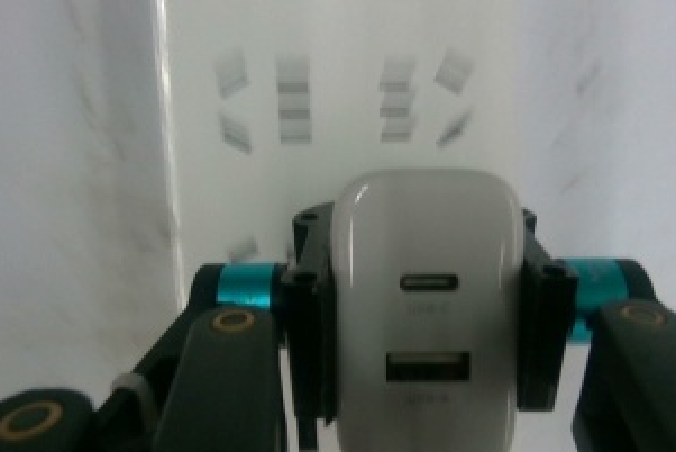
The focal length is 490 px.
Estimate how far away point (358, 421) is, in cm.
9.5
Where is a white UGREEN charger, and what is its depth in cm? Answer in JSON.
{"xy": [427, 221], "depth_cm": 8.8}
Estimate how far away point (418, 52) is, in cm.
12.2
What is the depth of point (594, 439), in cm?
7.5
